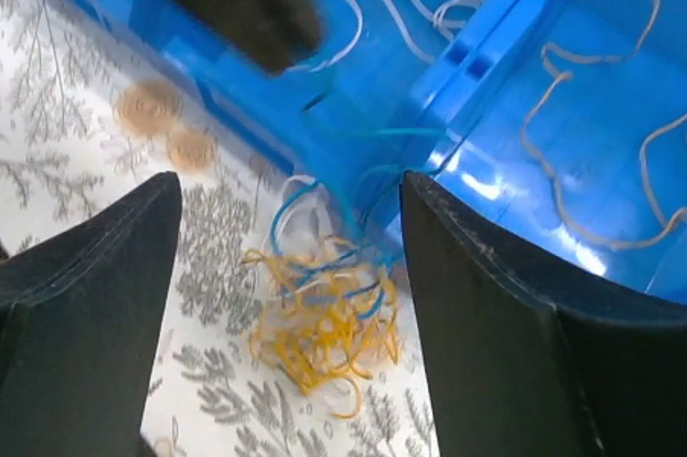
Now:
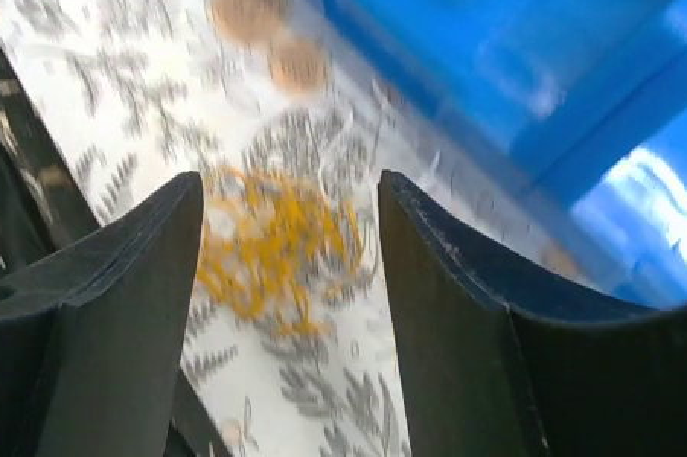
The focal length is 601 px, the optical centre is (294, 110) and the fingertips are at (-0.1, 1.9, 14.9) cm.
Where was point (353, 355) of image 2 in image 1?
[254, 370]
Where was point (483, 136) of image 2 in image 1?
[325, 186]
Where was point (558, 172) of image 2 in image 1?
[375, 204]
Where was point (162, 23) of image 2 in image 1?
[78, 128]
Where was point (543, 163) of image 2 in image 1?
[368, 199]
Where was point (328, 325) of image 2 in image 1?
[232, 349]
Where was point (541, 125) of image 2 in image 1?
[363, 170]
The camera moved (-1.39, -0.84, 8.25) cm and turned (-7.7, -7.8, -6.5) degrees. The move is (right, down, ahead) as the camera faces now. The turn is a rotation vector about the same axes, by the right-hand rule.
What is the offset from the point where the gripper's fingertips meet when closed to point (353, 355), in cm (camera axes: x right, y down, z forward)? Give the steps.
In image 1: (254, 370)
Lens distortion: small
Without the rotation = (254, 370) rotated by (7.7, 7.8, 6.5) degrees = (312, 277)
Parallax in y = 277 - 355 = -78 px
Pixels from centre = 277 - 110 = 167 px
Depth = (focal length * move down - pixels from centre * move ahead) / parallax = (601 * (-0.84) - 167 * 8.25) / (-78) = (-504.84 - 1377.75) / (-78) = -1882.59 / (-78) = 24.1 cm
Right of the camera = (x - centre x) * depth / focal length = (353 - 294) * 24.1 / 601 = 2.4 cm
Down from the camera = (y - centre y) * depth / focal length = (355 - 110) * 24.1 / 601 = 9.8 cm
From the fingertips = (right, down, depth) - fingertips = (2.4, 9.8, 24.1) - (-0.1, 1.9, 14.9) = (2.5, 7.9, 9.2) cm
Between the fingers? no
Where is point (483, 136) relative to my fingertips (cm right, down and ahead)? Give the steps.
In image 1: (325, 186)
Lens distortion: small
Without the rotation = (325, 186) rotated by (7.7, 7.8, 6.5) degrees = (403, 113)
Parallax in x = 403 - 483 = -80 px
Pixels from centre = 403 - 294 = 109 px
Depth = (focal length * move right - pixels from centre * move ahead) / parallax = (601 * (-1.39) - 109 * 8.25) / (-80) = (-835.39 - 899.25) / (-80) = -1734.64 / (-80) = 21.7 cm
Right of the camera = (x - centre x) * depth / focal length = (483 - 294) * 21.7 / 601 = 6.8 cm
Down from the camera = (y - centre y) * depth / focal length = (136 - 110) * 21.7 / 601 = 0.9 cm
From the fingertips = (right, down, depth) - fingertips = (6.8, 0.9, 21.7) - (-0.1, 1.9, 14.9) = (6.9, -1.0, 6.8) cm
Between the fingers? no
